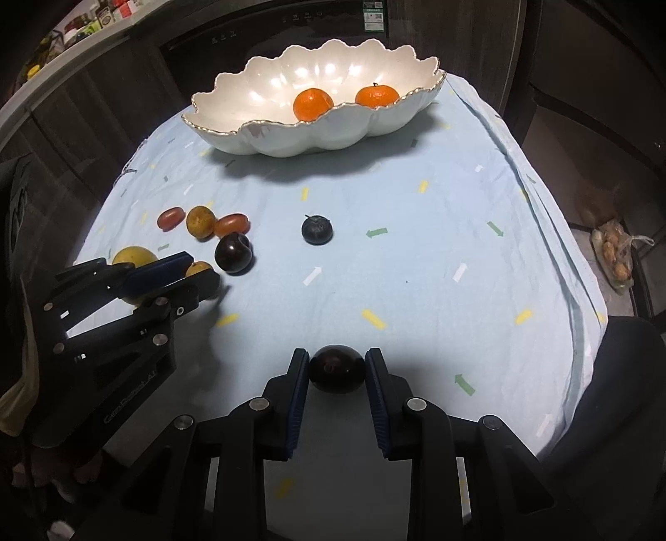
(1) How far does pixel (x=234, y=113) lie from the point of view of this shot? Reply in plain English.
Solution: I'd estimate 257 mm.
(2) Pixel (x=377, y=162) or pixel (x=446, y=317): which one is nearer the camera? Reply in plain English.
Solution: pixel (x=446, y=317)
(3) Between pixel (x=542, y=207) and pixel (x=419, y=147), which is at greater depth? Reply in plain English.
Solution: That would be pixel (x=419, y=147).
